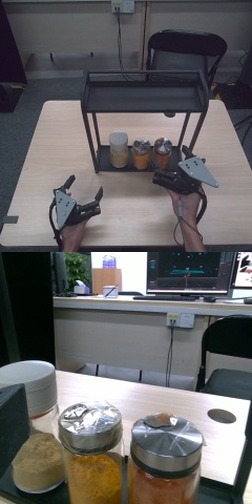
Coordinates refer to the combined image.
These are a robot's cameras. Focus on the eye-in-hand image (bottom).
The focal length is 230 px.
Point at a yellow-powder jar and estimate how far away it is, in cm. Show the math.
Pixel: (92, 453)
Edges: (63, 452), (119, 452)
Span in the image = 119 − 63 = 56 px
True span ≈ 5.1 cm
Depth = focal length × true span / span in the image = 230 × 5.1 / 56 = 20.9 cm
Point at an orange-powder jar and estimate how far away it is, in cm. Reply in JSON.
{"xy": [164, 461], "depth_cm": 17.0}
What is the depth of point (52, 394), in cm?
24.9
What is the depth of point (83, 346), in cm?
192.8
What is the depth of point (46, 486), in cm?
27.8
